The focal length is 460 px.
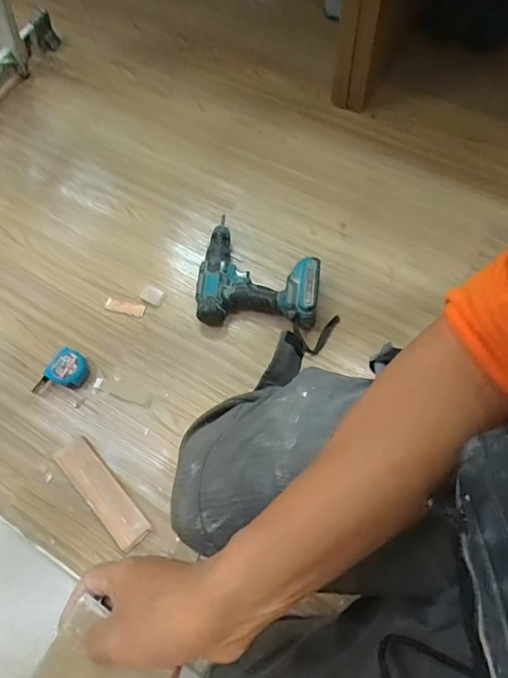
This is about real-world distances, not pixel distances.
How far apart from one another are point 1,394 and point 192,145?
635 mm

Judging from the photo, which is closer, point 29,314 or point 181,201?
point 29,314

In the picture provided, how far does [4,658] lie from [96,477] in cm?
33.7

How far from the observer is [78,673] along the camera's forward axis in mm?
326

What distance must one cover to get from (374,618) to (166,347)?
0.544m

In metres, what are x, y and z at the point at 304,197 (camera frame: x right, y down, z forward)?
(0.102, -0.286, 0.938)

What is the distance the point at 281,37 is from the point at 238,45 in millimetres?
126

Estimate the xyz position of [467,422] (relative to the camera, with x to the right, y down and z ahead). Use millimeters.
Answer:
(125, 49, 272)

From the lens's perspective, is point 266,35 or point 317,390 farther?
point 266,35

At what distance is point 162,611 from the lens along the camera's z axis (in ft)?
0.921

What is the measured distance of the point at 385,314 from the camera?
82.6 centimetres

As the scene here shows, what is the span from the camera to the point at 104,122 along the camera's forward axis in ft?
3.400

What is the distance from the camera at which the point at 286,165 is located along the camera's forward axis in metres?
1.019

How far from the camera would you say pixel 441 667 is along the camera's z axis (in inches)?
14.17

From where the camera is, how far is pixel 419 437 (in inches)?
10.67

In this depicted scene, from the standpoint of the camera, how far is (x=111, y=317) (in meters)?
0.844

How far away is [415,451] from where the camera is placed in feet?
0.892

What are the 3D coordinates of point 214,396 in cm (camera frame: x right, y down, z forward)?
(-6.7, 9.7, 78.2)

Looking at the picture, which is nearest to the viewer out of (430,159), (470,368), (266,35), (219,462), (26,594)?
(470,368)

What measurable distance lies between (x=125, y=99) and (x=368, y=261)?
2.254ft

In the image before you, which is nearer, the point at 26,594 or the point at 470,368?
the point at 470,368

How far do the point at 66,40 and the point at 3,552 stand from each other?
1155mm

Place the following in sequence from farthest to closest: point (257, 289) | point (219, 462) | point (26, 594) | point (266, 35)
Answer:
point (266, 35) > point (257, 289) > point (26, 594) > point (219, 462)
